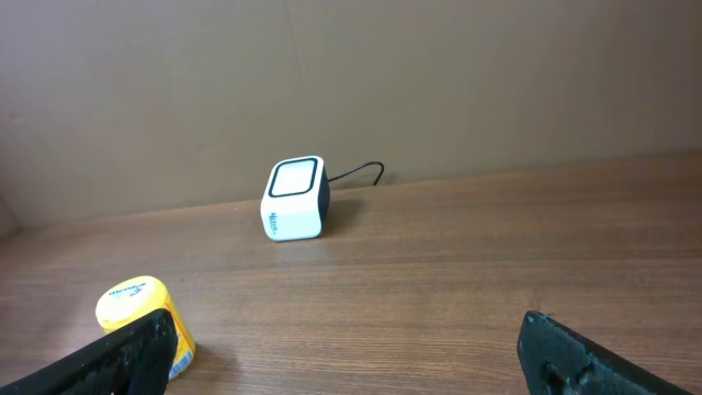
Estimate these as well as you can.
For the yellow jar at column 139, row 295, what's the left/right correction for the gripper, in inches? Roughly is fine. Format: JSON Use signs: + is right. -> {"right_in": -8}
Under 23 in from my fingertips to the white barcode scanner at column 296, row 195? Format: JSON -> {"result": true}
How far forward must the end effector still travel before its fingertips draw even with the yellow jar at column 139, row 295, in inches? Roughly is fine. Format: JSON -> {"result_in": 7}
